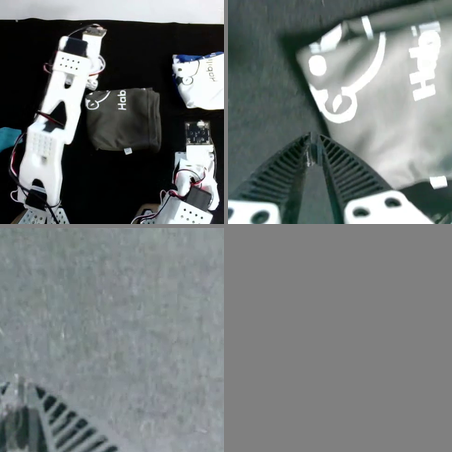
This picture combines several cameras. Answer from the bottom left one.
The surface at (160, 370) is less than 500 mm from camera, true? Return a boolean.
True
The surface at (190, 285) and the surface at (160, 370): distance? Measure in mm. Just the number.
44
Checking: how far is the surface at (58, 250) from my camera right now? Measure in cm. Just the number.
19.6
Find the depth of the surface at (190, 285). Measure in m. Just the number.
0.219
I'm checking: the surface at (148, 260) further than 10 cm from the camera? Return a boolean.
True
